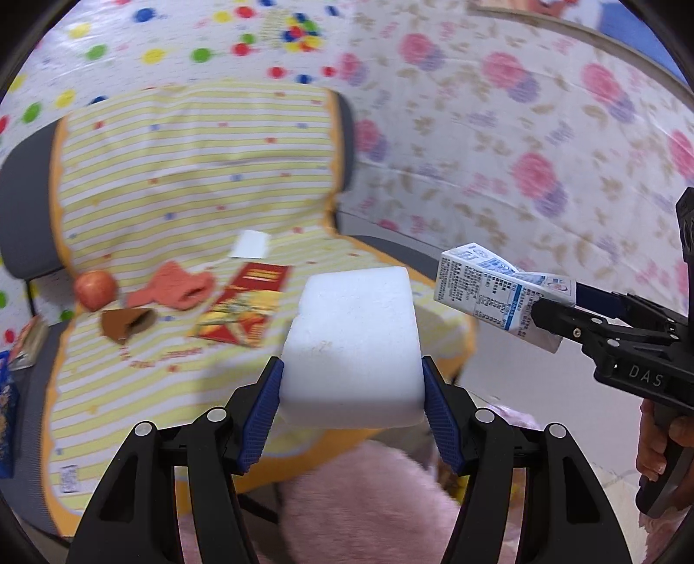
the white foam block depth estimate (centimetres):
12.4
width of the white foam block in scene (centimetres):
6.4
